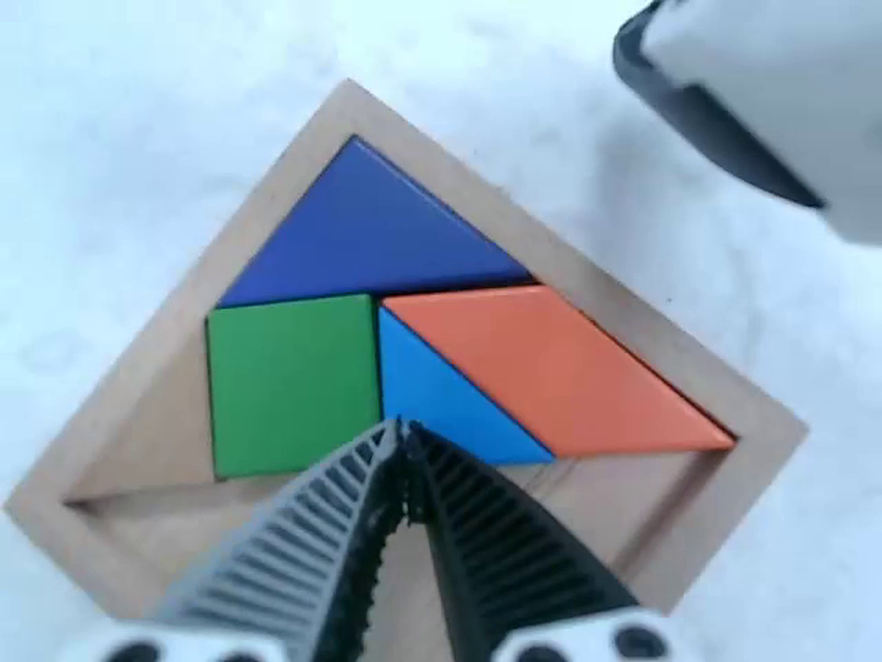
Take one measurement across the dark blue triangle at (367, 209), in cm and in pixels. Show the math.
Real span ≈ 3.3 cm
Edges: (363, 142), (374, 294)
Span in the image = √((374 - 363)² + (294 - 142)²) = 152 px
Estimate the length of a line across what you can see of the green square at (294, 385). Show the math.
Real span ≈ 3.5 cm
Edges: (211, 391), (378, 379)
Span in the image = √((378 - 211)² + (391 - 379)²) = 167 px
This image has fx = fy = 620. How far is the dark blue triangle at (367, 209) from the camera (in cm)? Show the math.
Depth = focal length · real span / span in the image = 620 · 3.3 / 152 = 13.5 cm
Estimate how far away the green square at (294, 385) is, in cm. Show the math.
Depth = focal length · real span / span in the image = 620 · 3.5 / 167 = 13.0 cm
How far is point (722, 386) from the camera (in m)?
0.121
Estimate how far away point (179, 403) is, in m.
0.135
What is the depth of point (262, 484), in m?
0.134
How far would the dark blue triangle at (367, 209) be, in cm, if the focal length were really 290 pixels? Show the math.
Depth = focal length · real span / span in the image = 290 · 3.3 / 152 = 6.3 cm
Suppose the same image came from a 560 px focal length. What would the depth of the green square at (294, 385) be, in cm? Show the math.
Depth = focal length · real span / span in the image = 560 · 3.5 / 167 = 11.7 cm
